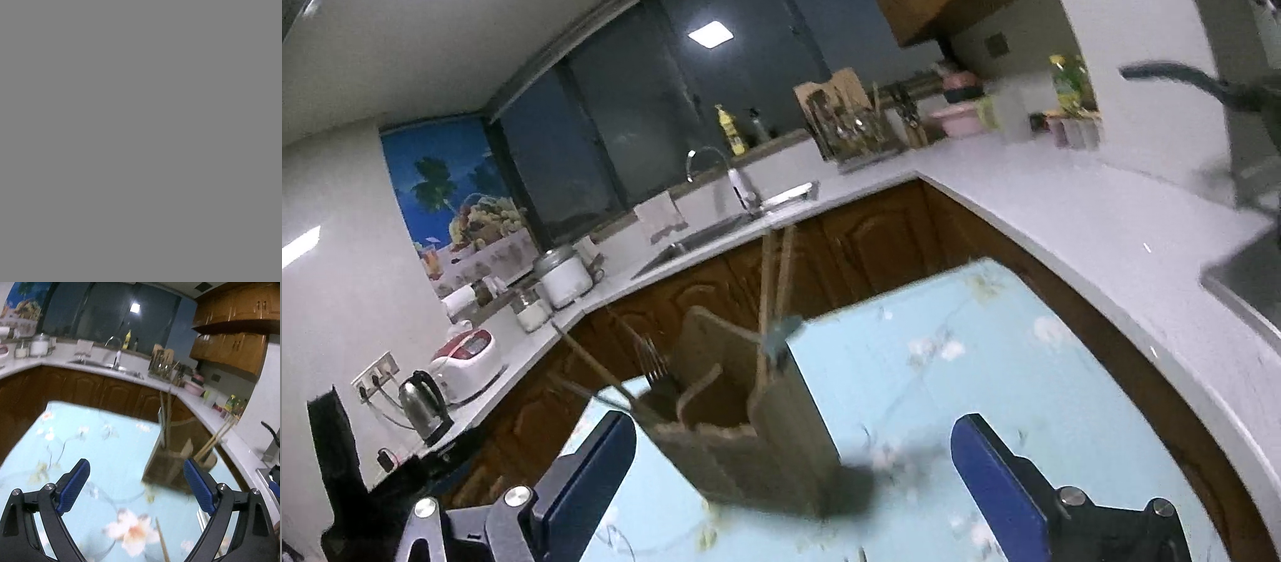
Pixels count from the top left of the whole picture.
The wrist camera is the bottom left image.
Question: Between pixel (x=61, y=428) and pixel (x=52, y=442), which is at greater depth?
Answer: Pixel (x=61, y=428).

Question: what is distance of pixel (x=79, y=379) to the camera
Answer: ~1.112 m.

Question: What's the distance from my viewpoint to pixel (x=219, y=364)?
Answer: ~1.117 m.

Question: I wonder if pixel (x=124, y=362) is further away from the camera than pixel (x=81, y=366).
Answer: Yes.

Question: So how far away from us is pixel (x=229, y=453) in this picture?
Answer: ~0.521 m.

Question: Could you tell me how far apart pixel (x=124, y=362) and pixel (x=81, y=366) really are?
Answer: ~0.641 m.

